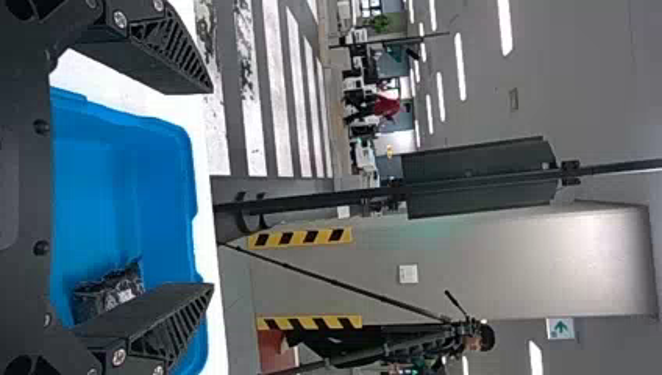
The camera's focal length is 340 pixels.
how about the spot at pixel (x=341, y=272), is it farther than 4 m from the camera no
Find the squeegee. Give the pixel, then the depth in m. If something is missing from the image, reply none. none
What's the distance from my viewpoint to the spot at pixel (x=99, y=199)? Around 0.39 m.
